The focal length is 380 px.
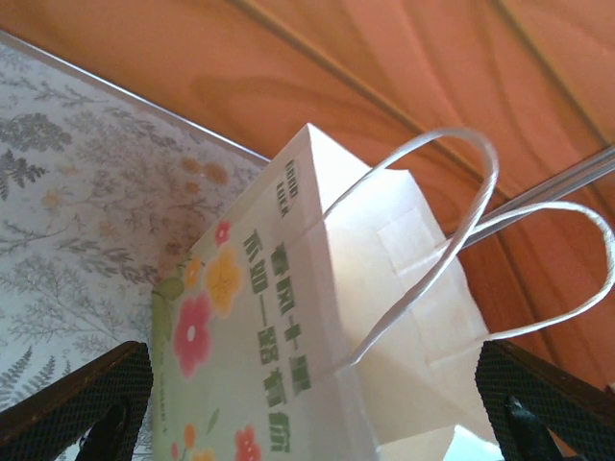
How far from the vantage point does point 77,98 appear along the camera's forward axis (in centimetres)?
45.3

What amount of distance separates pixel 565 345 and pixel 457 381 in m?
0.618

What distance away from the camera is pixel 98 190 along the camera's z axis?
0.412m

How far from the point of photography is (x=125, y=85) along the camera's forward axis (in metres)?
0.530

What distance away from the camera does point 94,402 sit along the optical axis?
0.237 ft

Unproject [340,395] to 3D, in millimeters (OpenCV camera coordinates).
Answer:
(15, 75, 170)

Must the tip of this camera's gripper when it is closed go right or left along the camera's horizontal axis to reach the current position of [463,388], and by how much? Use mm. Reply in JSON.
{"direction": "right", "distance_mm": 100}

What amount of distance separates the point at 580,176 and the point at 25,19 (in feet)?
3.166

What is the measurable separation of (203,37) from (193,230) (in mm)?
257

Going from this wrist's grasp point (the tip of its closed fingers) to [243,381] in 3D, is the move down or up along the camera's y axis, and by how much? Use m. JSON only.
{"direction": "down", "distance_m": 0.063}

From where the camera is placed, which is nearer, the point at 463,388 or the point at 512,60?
the point at 463,388

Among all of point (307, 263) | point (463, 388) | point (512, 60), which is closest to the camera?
point (307, 263)

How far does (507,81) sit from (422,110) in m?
0.138

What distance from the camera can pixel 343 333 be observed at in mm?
179

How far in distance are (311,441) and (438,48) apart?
0.550 m

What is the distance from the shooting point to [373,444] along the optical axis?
0.151m

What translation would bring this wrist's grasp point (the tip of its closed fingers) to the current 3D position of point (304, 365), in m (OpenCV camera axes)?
(-0.004, 0.038, 0.099)

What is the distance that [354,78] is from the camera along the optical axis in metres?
0.571

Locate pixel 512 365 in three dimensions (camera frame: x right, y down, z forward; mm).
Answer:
(44, 29, 79)

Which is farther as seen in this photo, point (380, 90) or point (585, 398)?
point (380, 90)

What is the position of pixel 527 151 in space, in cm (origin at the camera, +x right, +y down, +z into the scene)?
(43.0, -15.4, 72.9)

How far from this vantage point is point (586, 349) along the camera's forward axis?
684mm

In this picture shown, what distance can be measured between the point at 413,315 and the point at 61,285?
0.311 m

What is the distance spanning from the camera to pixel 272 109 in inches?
23.58

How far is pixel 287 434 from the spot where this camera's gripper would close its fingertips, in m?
0.125

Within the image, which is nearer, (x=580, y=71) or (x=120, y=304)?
(x=120, y=304)

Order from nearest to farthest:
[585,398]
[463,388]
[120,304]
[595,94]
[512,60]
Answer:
[585,398] < [463,388] < [120,304] < [512,60] < [595,94]
